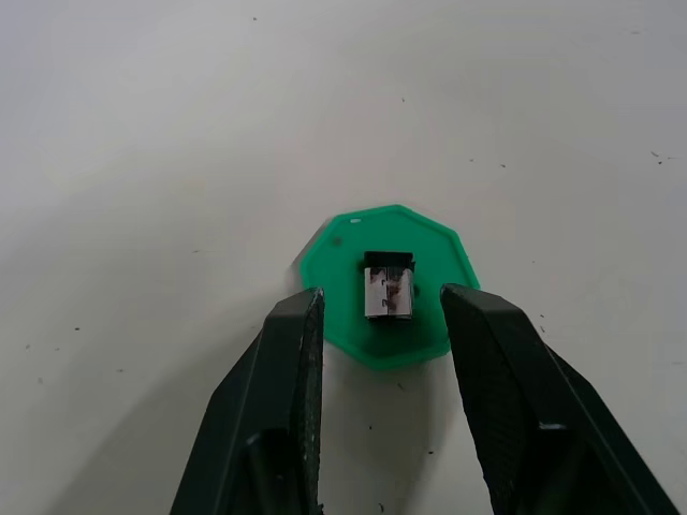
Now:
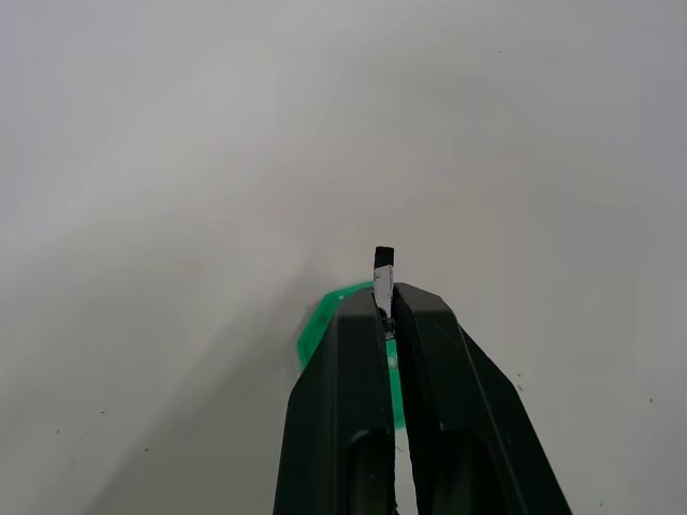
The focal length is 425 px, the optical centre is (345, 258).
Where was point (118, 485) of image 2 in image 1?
[101, 398]
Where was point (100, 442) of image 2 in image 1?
[84, 354]
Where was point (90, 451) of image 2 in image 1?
[73, 362]
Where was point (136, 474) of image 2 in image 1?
[122, 388]
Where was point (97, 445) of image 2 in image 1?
[80, 357]
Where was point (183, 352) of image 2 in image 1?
[179, 266]
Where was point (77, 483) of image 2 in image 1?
[57, 394]
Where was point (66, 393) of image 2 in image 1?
[50, 302]
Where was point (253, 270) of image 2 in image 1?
[261, 187]
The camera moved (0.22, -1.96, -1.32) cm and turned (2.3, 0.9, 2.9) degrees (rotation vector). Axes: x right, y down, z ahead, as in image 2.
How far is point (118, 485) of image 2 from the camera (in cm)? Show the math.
In image 1: (101, 398)
Lens distortion: small
With the camera's turn undone = (101, 398) rotated by (-2.3, -0.9, -2.9) degrees = (96, 431)
Shift in y = 431 - 485 = -54 px
Pixels from centre = 431 - 258 = 173 px
Depth = (focal length * move down - pixels from centre * move ahead) / shift = (425 * (-1.96) - 173 * (-1.32)) / (-54) = (-833 - (-228.36)) / (-54) = -604.64 / (-54) = 11.2 cm
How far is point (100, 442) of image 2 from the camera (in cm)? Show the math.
In image 1: (84, 354)
Lens distortion: small
With the camera's turn undone = (84, 354) rotated by (-2.3, -0.9, -2.9) degrees = (78, 387)
Shift in y = 387 - 442 = -55 px
Pixels from centre = 387 - 258 = 129 px
Depth = (focal length * move down - pixels from centre * move ahead) / shift = (425 * (-1.96) - 129 * (-1.32)) / (-55) = (-833 - (-170.28)) / (-55) = -662.72 / (-55) = 12.0 cm
